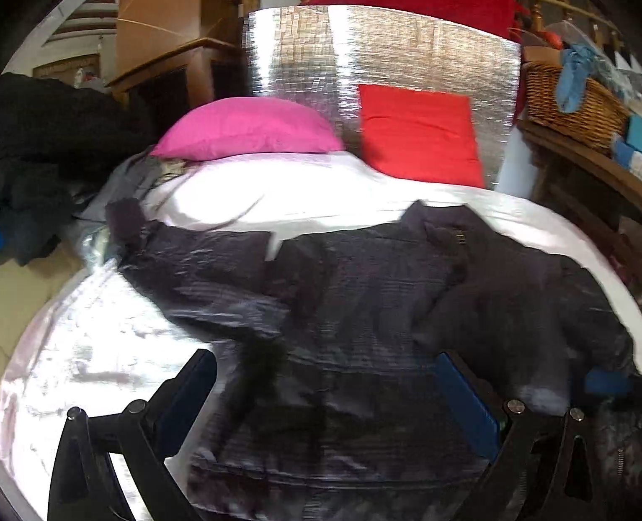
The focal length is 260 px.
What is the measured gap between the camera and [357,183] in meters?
0.523

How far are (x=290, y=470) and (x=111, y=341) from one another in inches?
11.15

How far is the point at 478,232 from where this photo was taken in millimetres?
382

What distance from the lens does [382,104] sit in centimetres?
77.1

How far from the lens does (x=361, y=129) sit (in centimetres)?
84.3

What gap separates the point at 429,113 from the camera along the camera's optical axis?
0.742m

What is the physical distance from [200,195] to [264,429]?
19.86 inches

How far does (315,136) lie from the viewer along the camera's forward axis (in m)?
0.500

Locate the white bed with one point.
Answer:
(95, 346)

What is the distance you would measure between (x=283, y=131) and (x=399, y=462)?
562 millimetres

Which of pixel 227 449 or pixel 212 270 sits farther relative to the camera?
pixel 212 270

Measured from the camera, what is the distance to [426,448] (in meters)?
0.144

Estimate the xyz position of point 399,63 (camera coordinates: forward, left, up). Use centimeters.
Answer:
(72.4, -29.0, 74.7)

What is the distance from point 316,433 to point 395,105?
3.103ft

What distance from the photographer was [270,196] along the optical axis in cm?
51.9

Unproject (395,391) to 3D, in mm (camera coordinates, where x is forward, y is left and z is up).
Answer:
(194, -65, -111)

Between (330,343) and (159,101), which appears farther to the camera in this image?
(159,101)

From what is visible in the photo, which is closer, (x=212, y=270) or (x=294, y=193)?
(x=212, y=270)
